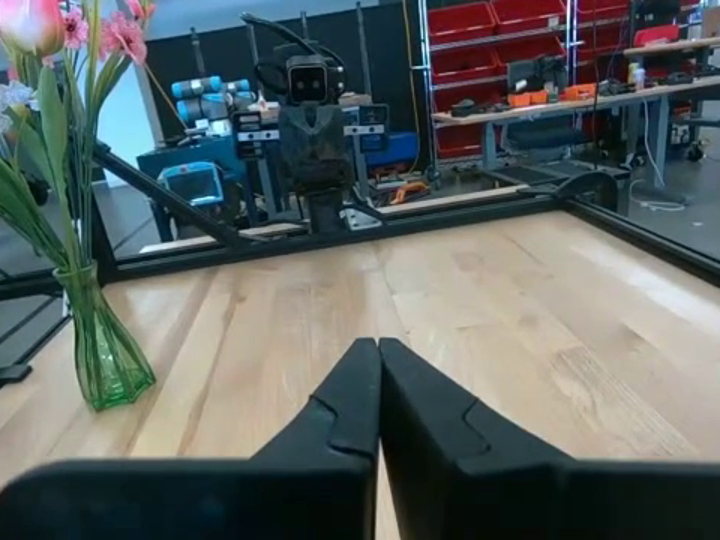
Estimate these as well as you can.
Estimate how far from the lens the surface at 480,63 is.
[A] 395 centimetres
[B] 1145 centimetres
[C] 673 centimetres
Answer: A
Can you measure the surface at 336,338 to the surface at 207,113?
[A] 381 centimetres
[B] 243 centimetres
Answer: B
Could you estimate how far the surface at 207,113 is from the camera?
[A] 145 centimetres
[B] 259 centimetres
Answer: B
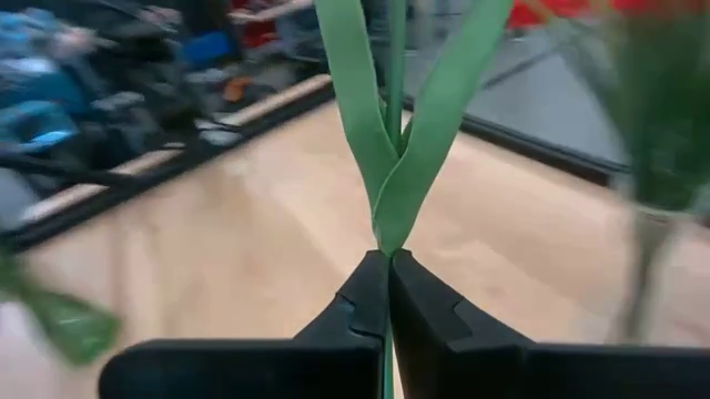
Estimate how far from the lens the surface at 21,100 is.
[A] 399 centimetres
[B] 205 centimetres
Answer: B
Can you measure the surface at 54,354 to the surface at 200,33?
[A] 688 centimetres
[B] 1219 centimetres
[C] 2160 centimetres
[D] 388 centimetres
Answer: D
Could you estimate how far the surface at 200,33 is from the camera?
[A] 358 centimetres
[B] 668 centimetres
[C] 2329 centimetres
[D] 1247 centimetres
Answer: A
